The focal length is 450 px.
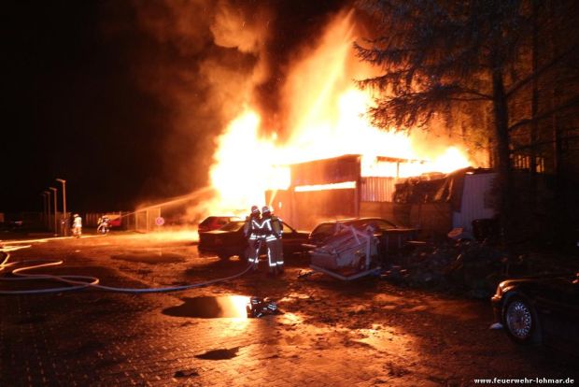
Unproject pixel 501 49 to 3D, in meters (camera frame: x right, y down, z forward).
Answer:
(4.38, -2.97, 9.29)

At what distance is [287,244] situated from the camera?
1350cm

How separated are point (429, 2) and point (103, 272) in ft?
34.3

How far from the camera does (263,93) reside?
1234 inches

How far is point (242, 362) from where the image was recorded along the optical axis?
4.90 meters

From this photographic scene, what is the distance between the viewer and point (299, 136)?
93.7 ft

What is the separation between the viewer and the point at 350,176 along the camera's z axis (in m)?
19.2

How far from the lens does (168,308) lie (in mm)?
7668

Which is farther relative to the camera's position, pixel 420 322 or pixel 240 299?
pixel 240 299

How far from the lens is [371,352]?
17.0 ft

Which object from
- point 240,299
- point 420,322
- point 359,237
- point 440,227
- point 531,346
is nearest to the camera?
point 531,346

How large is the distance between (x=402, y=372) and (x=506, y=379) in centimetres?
97

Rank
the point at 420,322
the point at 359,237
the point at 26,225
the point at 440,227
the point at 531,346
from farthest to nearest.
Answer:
the point at 26,225, the point at 440,227, the point at 359,237, the point at 420,322, the point at 531,346

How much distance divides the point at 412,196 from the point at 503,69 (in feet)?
24.1

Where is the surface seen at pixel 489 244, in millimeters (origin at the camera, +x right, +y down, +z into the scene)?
(5220, 1326, 11742)

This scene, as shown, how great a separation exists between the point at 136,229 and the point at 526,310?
33.7 meters

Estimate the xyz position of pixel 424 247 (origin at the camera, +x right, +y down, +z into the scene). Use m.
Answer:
(3.43, 1.36, 11.45)

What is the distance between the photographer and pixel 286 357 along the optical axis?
5043 millimetres

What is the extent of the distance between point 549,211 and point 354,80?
248 inches

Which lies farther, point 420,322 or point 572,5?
point 572,5

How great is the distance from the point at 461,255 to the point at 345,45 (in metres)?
19.2

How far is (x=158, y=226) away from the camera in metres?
34.0

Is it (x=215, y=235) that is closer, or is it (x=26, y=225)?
(x=215, y=235)
